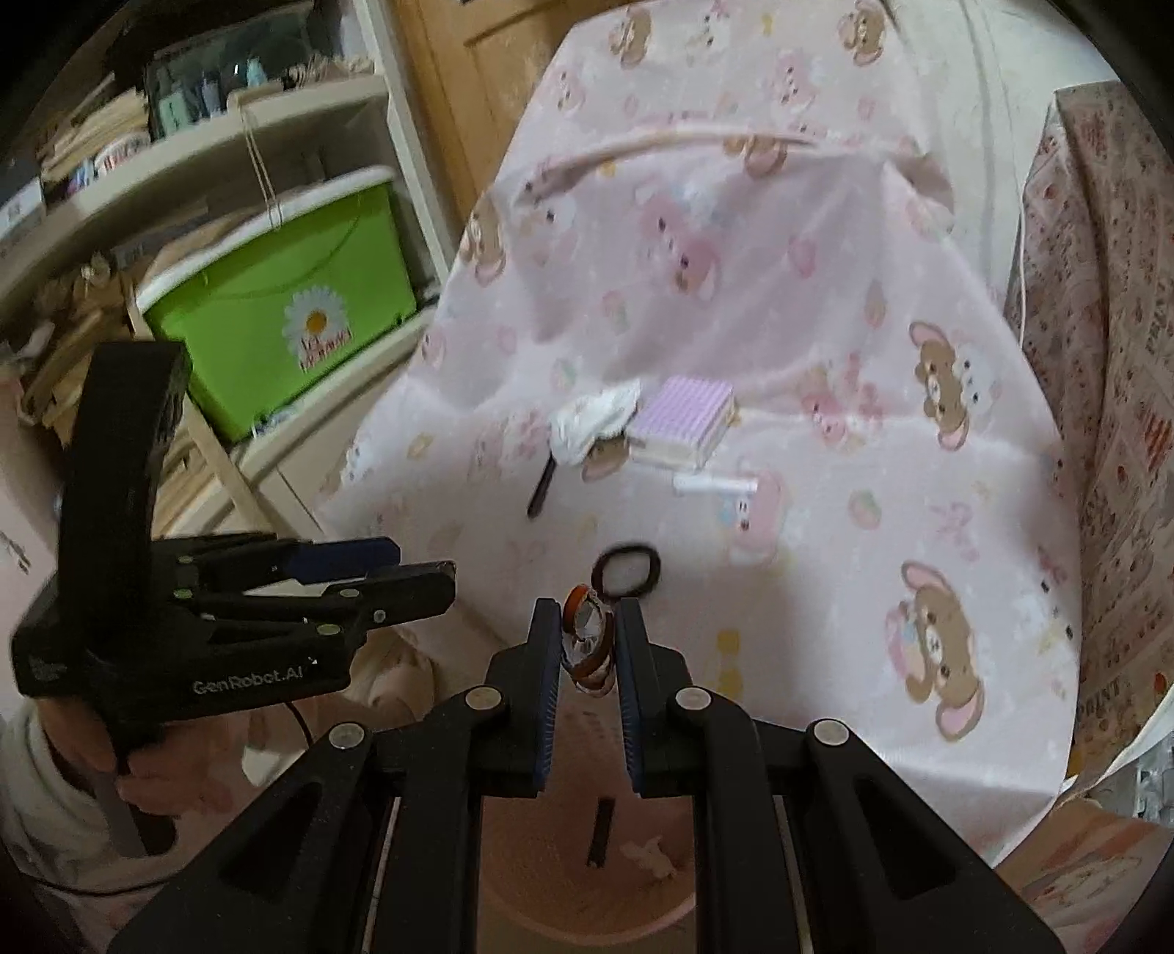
How long is the white tissue at column 601, row 415, as best you can tell (inches)? Answer in JSON. -> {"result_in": 3.2}
Between the pink bear-print sheet at column 739, row 227 and the white tissue at column 601, row 415, which is further from where the shot was taken? Answer in JSON. -> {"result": "white tissue"}
Tell me how far it is between the white tissue at column 601, row 415 and the pink bear-print sheet at column 739, row 227. (in inches) Answer in JSON. -> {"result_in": 6.4}
